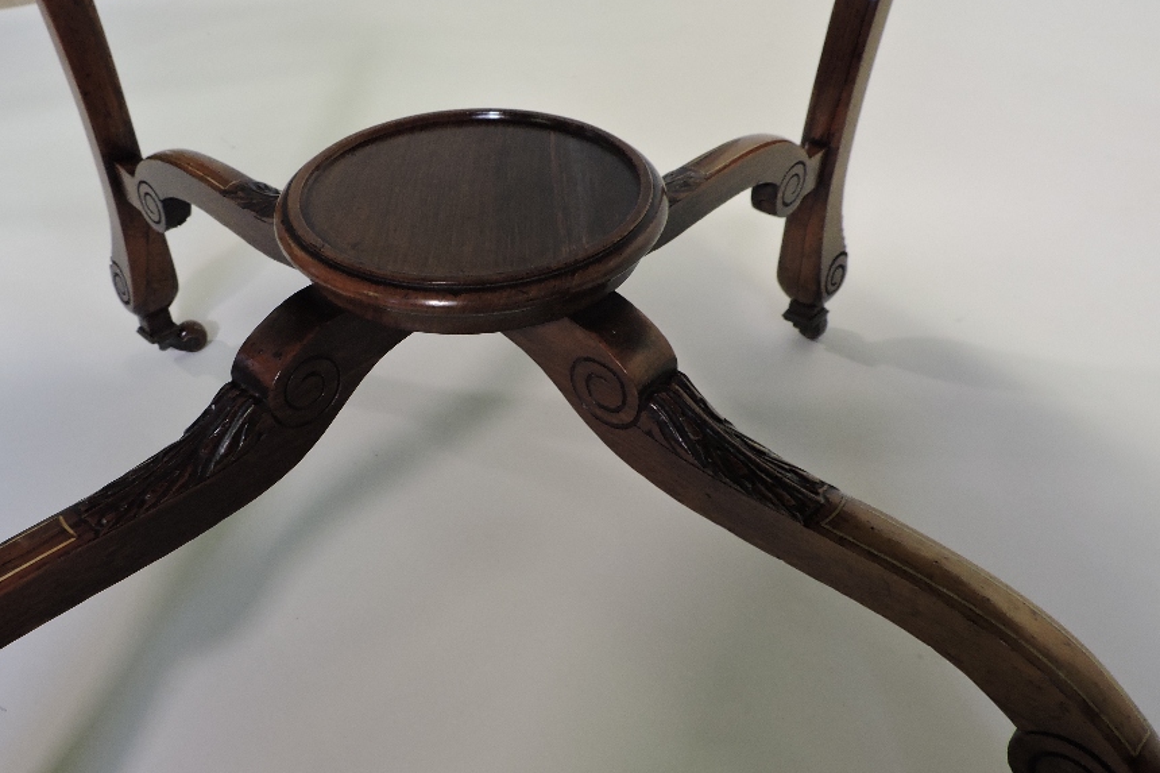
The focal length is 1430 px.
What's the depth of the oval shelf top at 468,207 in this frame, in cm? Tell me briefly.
The oval shelf top at 468,207 is at a depth of 81.5 cm.
